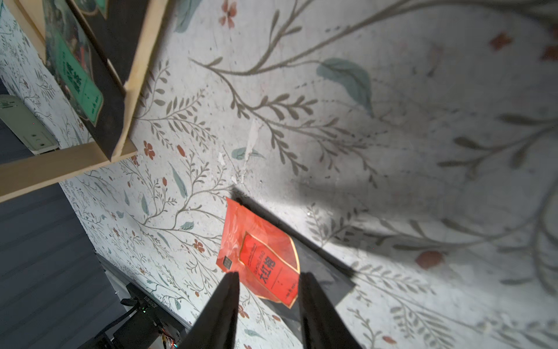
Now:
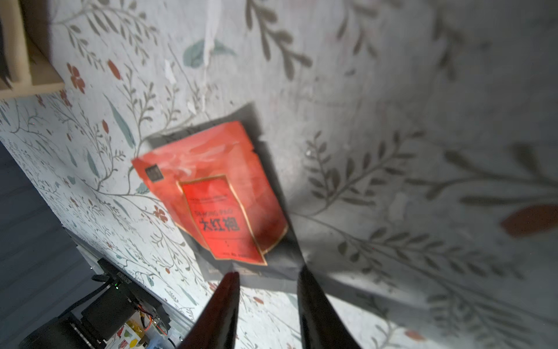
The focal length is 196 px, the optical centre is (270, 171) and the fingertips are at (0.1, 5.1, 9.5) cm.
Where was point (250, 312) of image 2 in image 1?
[269, 329]
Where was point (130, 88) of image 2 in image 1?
[191, 162]
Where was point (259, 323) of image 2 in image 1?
[276, 340]
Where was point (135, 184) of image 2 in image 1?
[181, 222]
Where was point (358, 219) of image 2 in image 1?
[341, 255]
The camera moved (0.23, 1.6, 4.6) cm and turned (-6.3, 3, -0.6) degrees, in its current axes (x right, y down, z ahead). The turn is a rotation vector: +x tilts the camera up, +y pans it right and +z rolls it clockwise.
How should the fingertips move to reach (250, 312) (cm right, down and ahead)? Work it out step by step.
Match in image 1: (269, 329)
Lens distortion: small, but non-square pixels can throw off triangulation
Estimated depth ≈ 14.7 cm
Right of the camera ≈ -1.5 cm
Down from the camera ≈ 9.9 cm
From the fingertips = (right, down, depth) − fingertips = (-1.5, 9.9, 14.7) − (0.1, 5.1, 9.5) = (-1.6, 4.8, 5.2) cm
Would closing now pinch that exact spot? no
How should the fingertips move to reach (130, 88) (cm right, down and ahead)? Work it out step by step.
Match in image 1: (191, 162)
Lens distortion: small, but non-square pixels can throw off triangulation
Estimated depth ≈ 9.9 cm
Right of the camera ≈ -7.0 cm
Down from the camera ≈ -3.9 cm
From the fingertips = (right, down, depth) − fingertips = (-7.0, -3.9, 9.9) − (0.1, 5.1, 9.5) = (-7.1, -9.0, 0.4) cm
Would closing now pinch that exact spot? no
